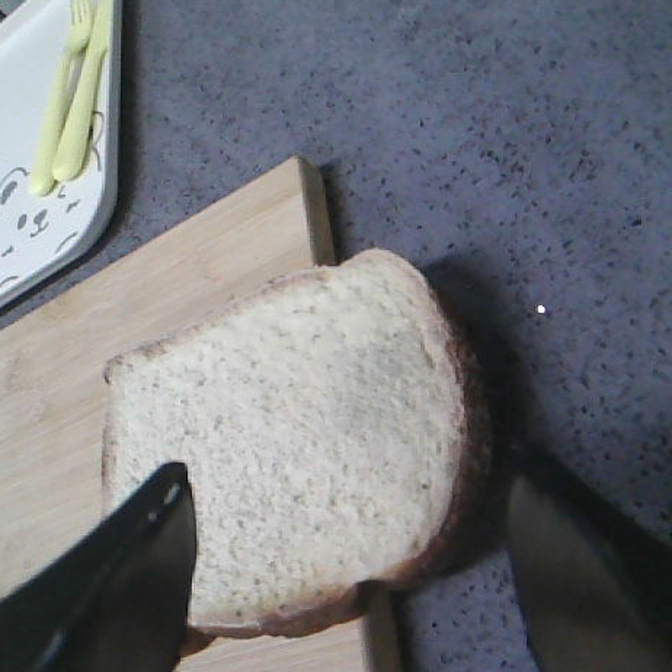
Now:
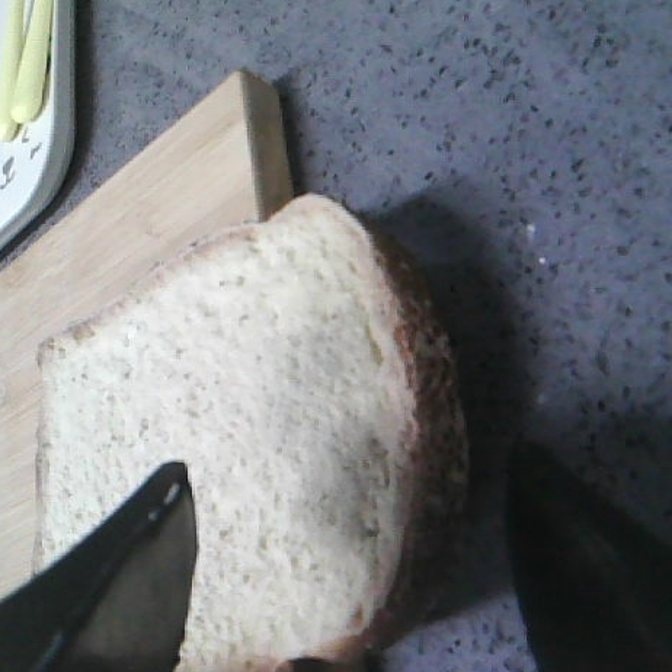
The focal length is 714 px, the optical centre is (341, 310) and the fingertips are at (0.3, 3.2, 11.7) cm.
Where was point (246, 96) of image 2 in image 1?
[303, 176]
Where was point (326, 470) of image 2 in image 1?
[388, 444]
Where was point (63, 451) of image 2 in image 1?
[131, 446]
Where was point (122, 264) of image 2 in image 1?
[179, 300]
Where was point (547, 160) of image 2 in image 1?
[544, 240]
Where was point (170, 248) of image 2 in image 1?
[230, 288]
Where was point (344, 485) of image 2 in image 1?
[403, 454]
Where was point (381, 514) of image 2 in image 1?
[434, 472]
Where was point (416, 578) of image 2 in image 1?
[461, 515]
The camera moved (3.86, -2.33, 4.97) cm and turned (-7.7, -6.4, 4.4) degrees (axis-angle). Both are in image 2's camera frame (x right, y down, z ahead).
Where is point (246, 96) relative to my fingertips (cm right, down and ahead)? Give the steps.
Same point in image 1: (303, 176)
Lens distortion: small
Without the rotation = (303, 176) rotated by (7.7, 6.4, -4.4) degrees = (369, 74)
Disparity in x = 369 − 246 = 123 px
Pixels from centre = 369 − 341 = 28 px
Depth = (focal length × move right − pixels from centre × move ahead) / disparity = (714 × 3.86 − 28 × 4.97) / 123 = (2756.04 − 139.16) / 123 = 2616.88 / 123 = 21.3 cm
Right of the camera = (x − centre x) × depth / focal length = (246 − 341) × 21.3 / 714 = -2.8 cm
Down from the camera = (y − centre y) × depth / focal length = (96 − 310) × 21.3 / 714 = -6.4 cm
From the fingertips = (right, down, depth) − fingertips = (-2.8, -6.4, 21.3) − (0.3, 3.2, 11.7) = (-3.1, -9.6, 9.6) cm
Would the fingertips close on that exact spot? no
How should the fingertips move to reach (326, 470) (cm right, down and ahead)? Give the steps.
Same point in image 1: (388, 444)
Lens distortion: small
Without the rotation = (388, 444) rotated by (7.7, 6.4, -4.4) degrees = (474, 341)
Disparity in x = 474 − 326 = 148 px
Pixels from centre = 474 − 341 = 133 px
Depth = (focal length × move right − pixels from centre × move ahead) / disparity = (714 × 3.86 − 133 × 4.97) / 148 = (2756.04 − 661.01) / 148 = 2095.03 / 148 = 14.2 cm
Right of the camera = (x − centre x) × depth / focal length = (326 − 341) × 14.2 / 714 = -0.3 cm
Down from the camera = (y − centre y) × depth / focal length = (470 − 310) × 14.2 / 714 = 3.2 cm
From the fingertips = (right, down, depth) − fingertips = (-0.3, 3.2, 14.2) − (0.3, 3.2, 11.7) = (-0.6, 0.0, 2.5) cm
Would the fingertips close on that exact spot? no
